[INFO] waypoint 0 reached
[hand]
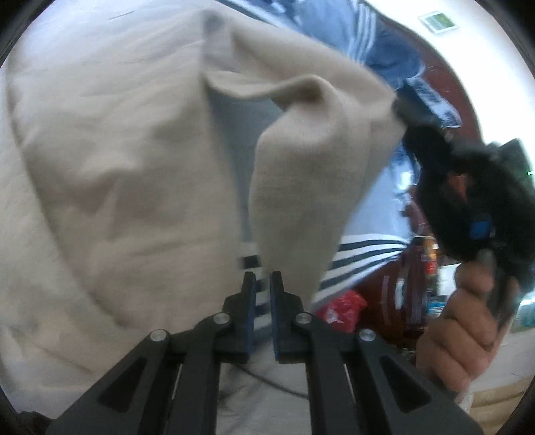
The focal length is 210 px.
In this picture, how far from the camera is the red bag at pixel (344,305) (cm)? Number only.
70.7

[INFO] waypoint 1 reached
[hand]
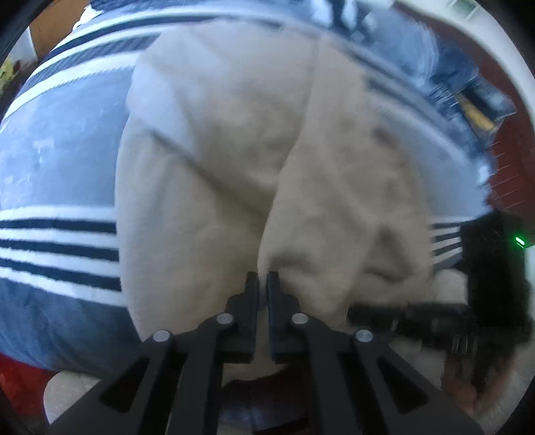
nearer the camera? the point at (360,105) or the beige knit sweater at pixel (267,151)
beige knit sweater at pixel (267,151)

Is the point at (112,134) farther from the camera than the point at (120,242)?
yep

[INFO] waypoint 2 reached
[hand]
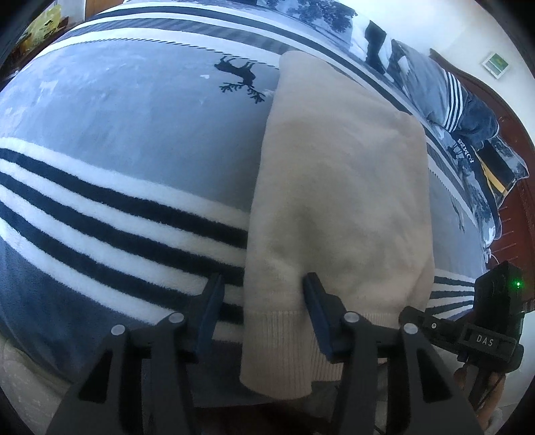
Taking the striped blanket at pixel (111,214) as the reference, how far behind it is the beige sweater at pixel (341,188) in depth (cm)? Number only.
3.3

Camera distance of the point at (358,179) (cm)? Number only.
15.6

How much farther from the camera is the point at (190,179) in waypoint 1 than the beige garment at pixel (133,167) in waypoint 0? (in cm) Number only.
5.9

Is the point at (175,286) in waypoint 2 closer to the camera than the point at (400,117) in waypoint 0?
nope

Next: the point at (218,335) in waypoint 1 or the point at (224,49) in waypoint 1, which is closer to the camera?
point at (218,335) in waypoint 1

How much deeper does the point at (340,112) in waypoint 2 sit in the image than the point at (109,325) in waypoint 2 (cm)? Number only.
8.1

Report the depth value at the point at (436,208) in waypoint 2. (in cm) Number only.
30.3

